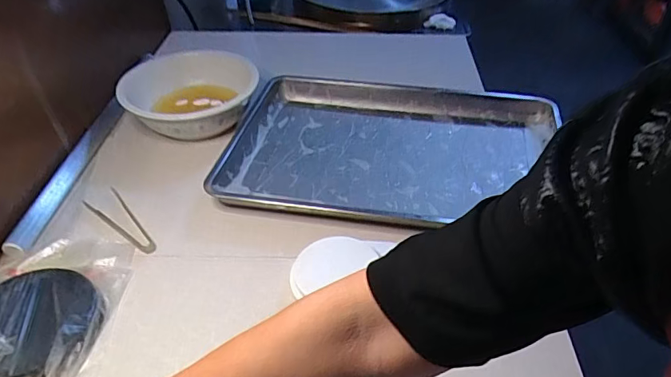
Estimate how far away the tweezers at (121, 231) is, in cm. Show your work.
Opposite edges: (83, 200), (150, 254)
Actual size across the line of sight ≈ 13.8 cm
Size in pixels = √((150 - 83)² + (254 - 200)²) = 86 px
Focal length ≈ 470 px
Distance = focal length · actual size / size in pixels = 470 · 13.8 / 86 = 75.4 cm
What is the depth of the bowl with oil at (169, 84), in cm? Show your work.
Opposite edges: (115, 87), (257, 86)
Actual size across the line of sight ≈ 28.3 cm
Size in pixels = √((257 - 115)² + (87 - 86)²) = 142 px
Distance = focal length · actual size / size in pixels = 470 · 28.3 / 142 = 93.7 cm
